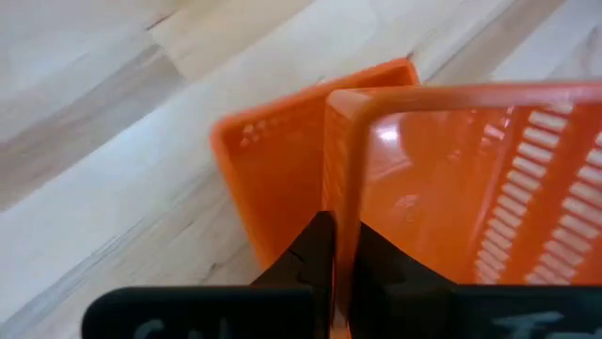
Depth-wise, which is further back, the spot at (x=184, y=24) or the spot at (x=444, y=151)? Use a full sentence.

Of the two, the spot at (x=184, y=24) and the spot at (x=444, y=151), the farther is the spot at (x=184, y=24).

If you measured straight from the spot at (x=547, y=51) to the spot at (x=455, y=74) with a ruler, what would you get? Use a full sentence.

Taking depth into account, the spot at (x=547, y=51) and the spot at (x=455, y=74) are 12.8 centimetres apart.

what depth is the spot at (x=455, y=74) at
Use a full sentence.

Along the camera's viewing axis, the spot at (x=455, y=74) is 26.6 centimetres out.

Would you say the spot at (x=530, y=142) or the spot at (x=433, y=264) is farther from the camera? Use a full sentence.

When the spot at (x=530, y=142) and the spot at (x=433, y=264) are compared by camera distance, the farther is the spot at (x=433, y=264).

For this image, determine the depth of the spot at (x=87, y=243). Use a full sentence.

Relative to the camera, the spot at (x=87, y=243) sits at a depth of 17.3 centimetres.

how about the spot at (x=547, y=51), is it farther than 20 centimetres from the camera

Yes

Judging from the image, how far is the spot at (x=444, y=151) from the spot at (x=87, y=243)? Use a full sentence.

The real-world distance between the spot at (x=444, y=151) and the spot at (x=87, y=243) is approximately 20.4 centimetres.

